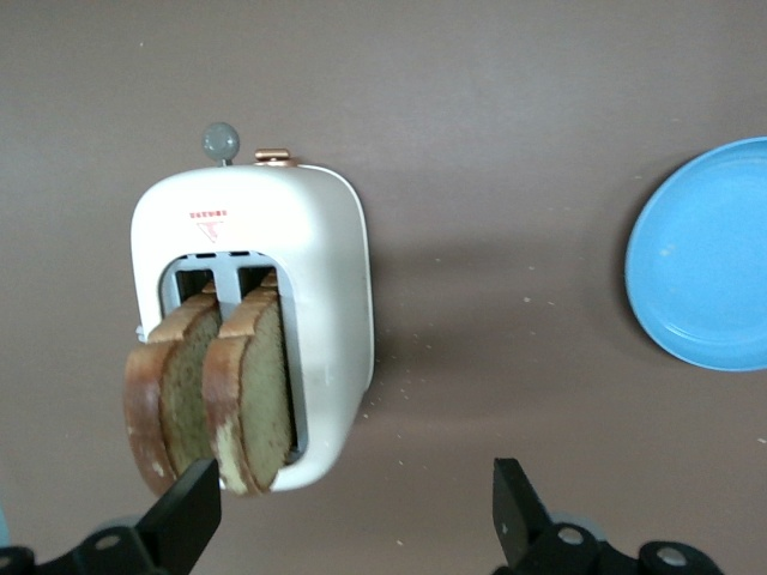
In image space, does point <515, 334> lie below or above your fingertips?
Above
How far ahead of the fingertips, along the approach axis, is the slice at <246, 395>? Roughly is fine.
Around 8 cm
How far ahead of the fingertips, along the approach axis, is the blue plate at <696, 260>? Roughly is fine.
Around 25 cm
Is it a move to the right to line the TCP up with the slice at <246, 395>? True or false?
False
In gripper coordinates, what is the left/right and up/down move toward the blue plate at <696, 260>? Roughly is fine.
Right: 28 cm, up: 7 cm
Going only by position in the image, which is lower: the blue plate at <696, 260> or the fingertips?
The fingertips
